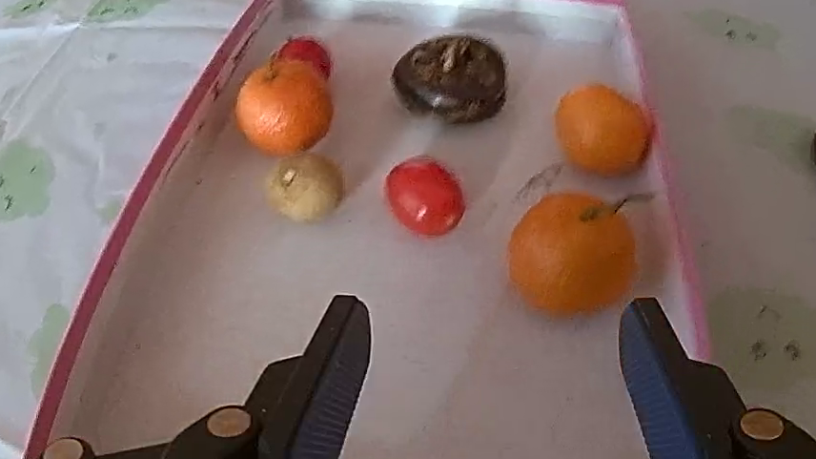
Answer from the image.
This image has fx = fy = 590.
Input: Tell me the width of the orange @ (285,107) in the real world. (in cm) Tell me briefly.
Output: My estimate is 3.9 centimeters.
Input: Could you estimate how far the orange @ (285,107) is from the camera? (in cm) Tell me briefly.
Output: 21.3 centimeters.
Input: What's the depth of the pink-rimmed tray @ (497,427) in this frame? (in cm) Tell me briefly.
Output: Approximately 16.3 centimeters.
